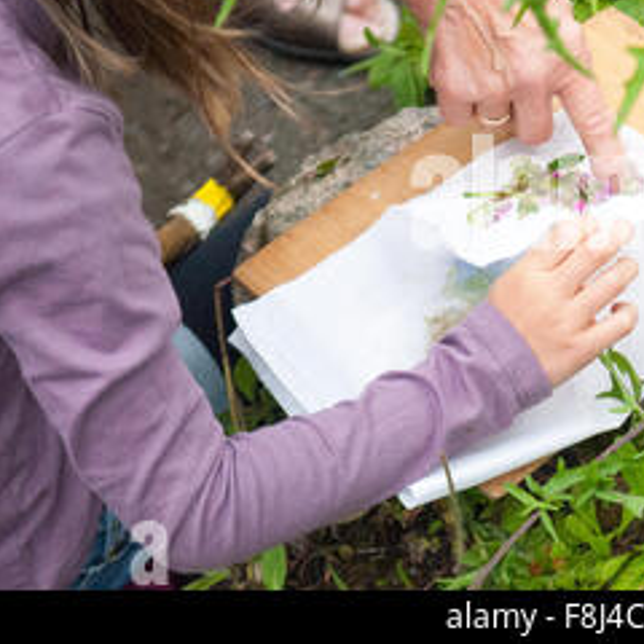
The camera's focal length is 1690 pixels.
**Question:** What is the longest dimension of the pressed flower near <546, 189>? A rough figure will do.
**Answer:** 12 cm

**Question:** Looking at this photo, what's the depth of the pressed flower near <546, 189>? A rough figure will do.
**Answer:** 113 cm

**Question:** Can you estimate how long the sleeve cuff near <511, 352> is? A rough figure will do.
**Answer:** 7 cm

**Question:** Can you tell how far the sleeve cuff near <511, 352> is from the camera? A rough figure will do.
**Answer:** 100 cm

**Question:** distance the pressed flower near <546, 189> and the sleeve cuff near <511, 352>
A rough figure will do.
**Answer:** 17 cm

